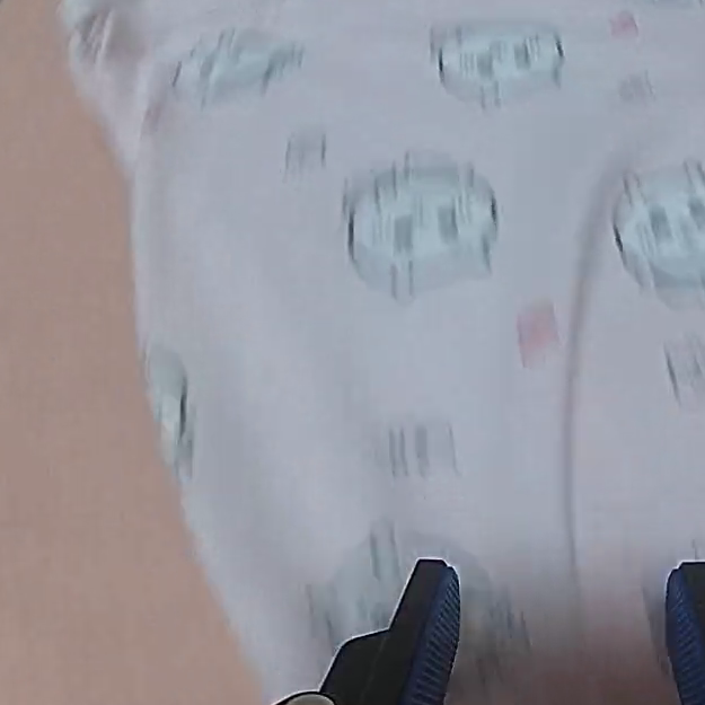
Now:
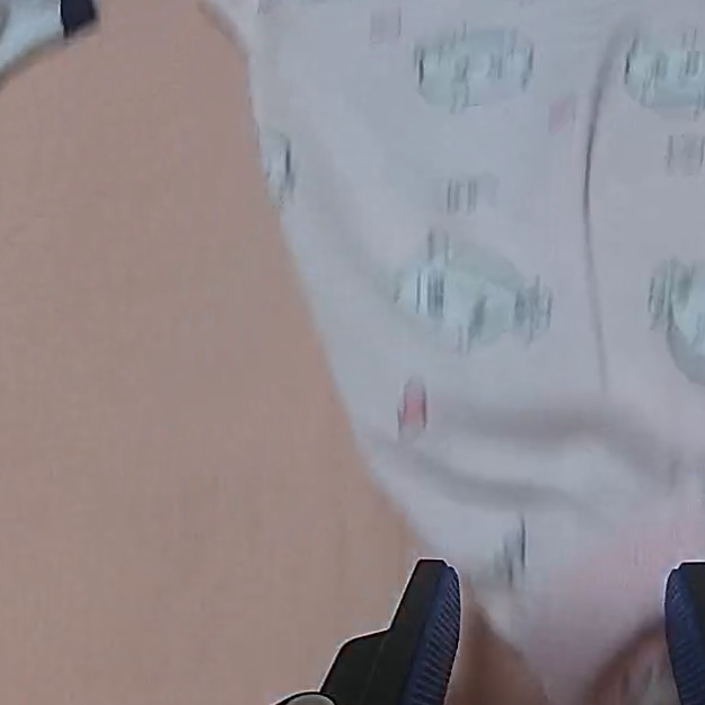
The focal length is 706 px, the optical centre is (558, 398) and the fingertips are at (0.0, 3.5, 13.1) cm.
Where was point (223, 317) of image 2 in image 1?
[129, 601]
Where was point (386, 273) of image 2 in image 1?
[314, 587]
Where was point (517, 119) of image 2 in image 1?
[478, 322]
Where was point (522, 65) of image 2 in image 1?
[484, 224]
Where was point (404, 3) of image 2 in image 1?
[331, 113]
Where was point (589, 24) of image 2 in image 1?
[568, 150]
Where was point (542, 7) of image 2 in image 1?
[508, 118]
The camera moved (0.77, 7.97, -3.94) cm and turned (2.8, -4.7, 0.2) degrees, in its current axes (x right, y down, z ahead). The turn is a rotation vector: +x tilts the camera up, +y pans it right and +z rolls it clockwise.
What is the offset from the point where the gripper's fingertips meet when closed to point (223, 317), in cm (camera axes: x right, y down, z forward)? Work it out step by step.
Match in image 1: (129, 601)
Lens distortion: too large to triangulate
Depth ≈ 18.7 cm
Right of the camera ≈ -9.7 cm
Down from the camera ≈ -2.3 cm
From the fingertips = (right, down, depth) - fingertips = (-9.7, -2.3, 18.7) - (0.0, 3.5, 13.1) = (-9.7, -5.8, 5.6) cm
Would the fingertips close on that exact spot? no
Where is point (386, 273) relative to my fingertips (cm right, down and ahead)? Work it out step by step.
Match in image 1: (314, 587)
Lens distortion: noticeable, but triangulation still works here
Without the rotation = (314, 587) rotated by (-2.8, 4.7, -0.2) degrees = (375, 620)
Parallax in y = 620 - 273 = 347 px
Pixels from centre = 620 - 398 = 222 px
Depth = (focal length · move down - pixels from centre · move ahead) / parallax = (706 · 7.97 - 222 · (-3.94)) / 347 = (5626.82 - (-874.68)) / 347 = 6501.5 / 347 = 18.7 cm
Right of the camera ≈ -4.7 cm
Down from the camera ≈ -3.4 cm
From the fingertips = (right, down, depth) - fingertips = (-4.7, -3.4, 18.7) - (0.0, 3.5, 13.1) = (-4.7, -6.9, 5.6) cm
Would the fingertips close on that exact spot? no
